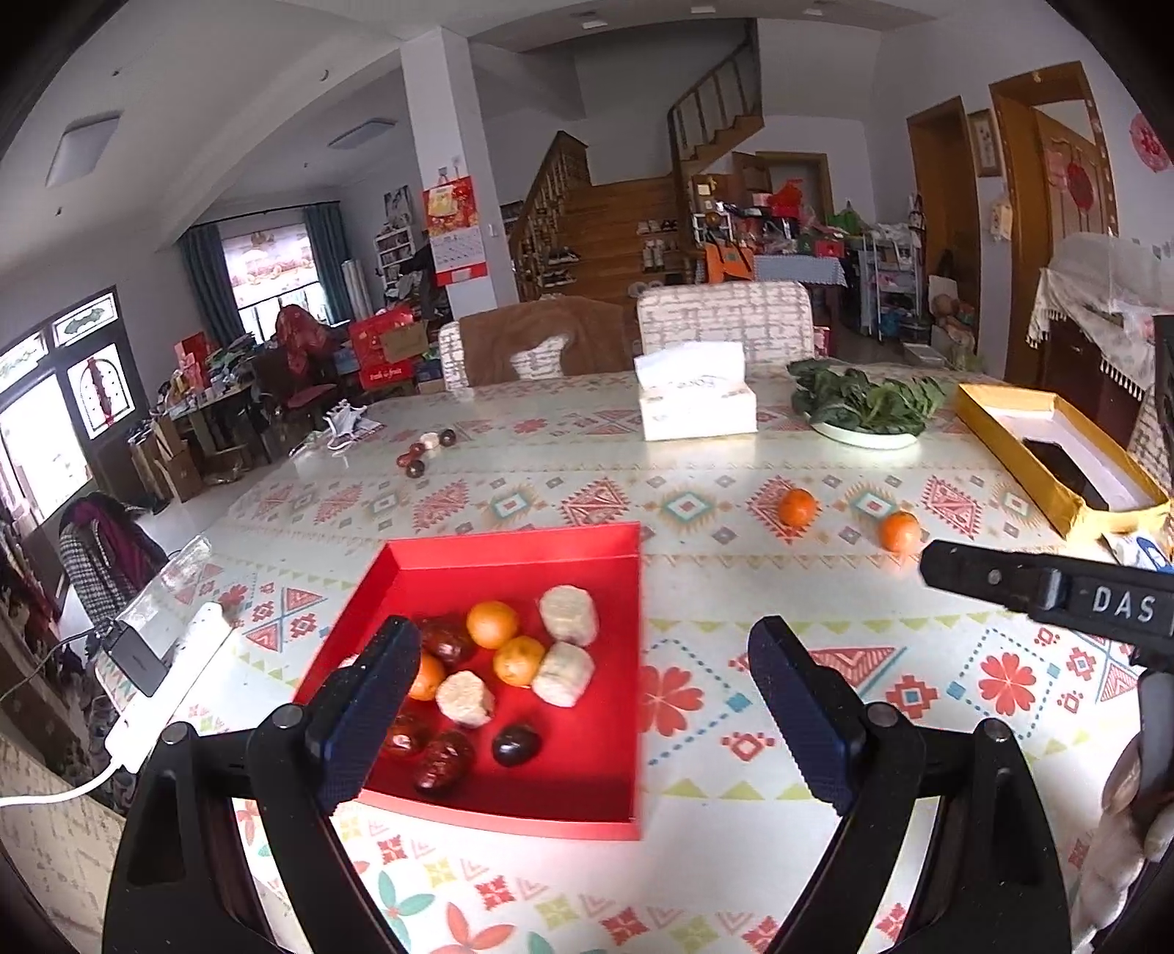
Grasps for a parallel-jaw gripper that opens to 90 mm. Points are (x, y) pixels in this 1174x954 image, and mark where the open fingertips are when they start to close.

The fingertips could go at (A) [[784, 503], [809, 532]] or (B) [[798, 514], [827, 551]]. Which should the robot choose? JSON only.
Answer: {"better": "A", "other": "finger_hits_object"}

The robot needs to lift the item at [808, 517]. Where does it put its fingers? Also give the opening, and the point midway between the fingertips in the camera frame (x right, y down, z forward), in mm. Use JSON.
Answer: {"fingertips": [[776, 499], [803, 540]], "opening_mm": 63, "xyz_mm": [176, 21, 363]}

